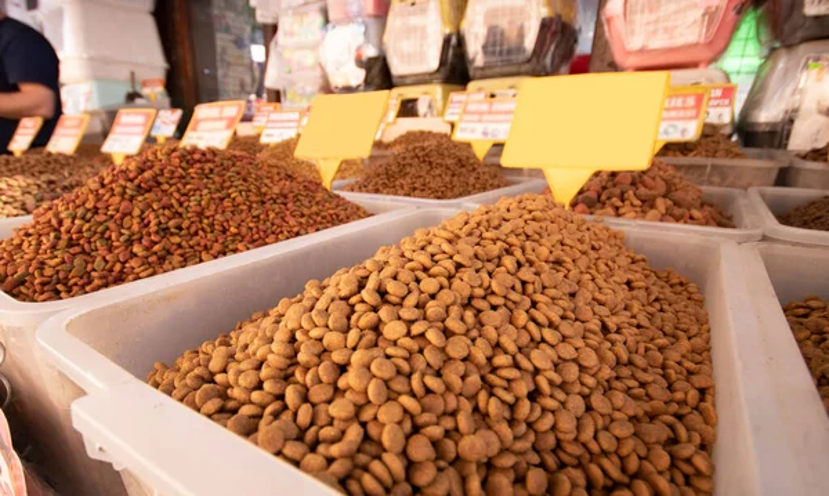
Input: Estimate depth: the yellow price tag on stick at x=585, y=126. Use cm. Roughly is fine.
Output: Roughly 53 cm.
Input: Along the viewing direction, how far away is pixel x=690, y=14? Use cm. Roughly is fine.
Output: 79 cm or so.
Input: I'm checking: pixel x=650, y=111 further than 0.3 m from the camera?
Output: Yes.
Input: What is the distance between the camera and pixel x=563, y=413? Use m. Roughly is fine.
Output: About 0.31 m from the camera.
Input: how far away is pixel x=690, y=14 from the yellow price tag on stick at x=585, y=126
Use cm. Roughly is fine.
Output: 41 cm
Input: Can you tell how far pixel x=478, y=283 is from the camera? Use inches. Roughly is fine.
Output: That's 14 in.
